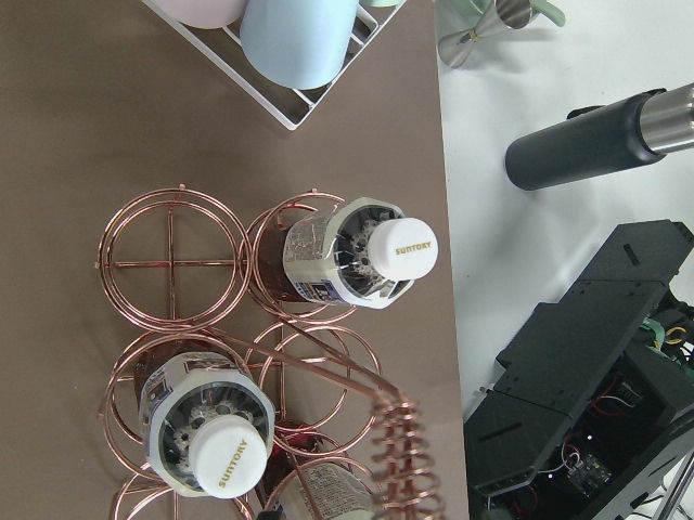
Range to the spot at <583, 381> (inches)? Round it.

~20 inches

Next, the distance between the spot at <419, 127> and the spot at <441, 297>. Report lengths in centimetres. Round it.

~17 centimetres

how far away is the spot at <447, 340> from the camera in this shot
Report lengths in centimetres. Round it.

~49 centimetres

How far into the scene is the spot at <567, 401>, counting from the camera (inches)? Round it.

~19 inches

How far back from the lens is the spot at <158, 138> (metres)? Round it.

~0.40 metres

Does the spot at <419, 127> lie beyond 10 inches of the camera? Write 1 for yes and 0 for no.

1

